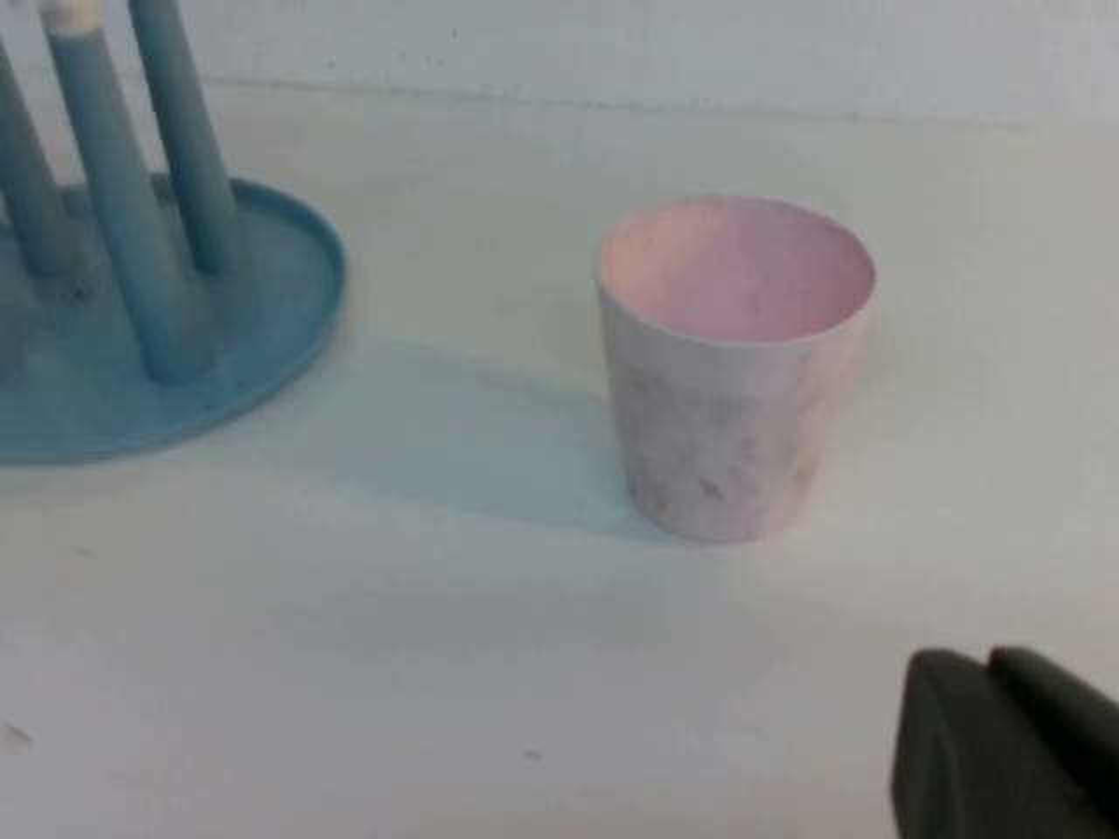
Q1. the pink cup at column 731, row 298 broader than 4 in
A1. No.

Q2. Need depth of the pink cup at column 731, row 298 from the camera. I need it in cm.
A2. 33.9

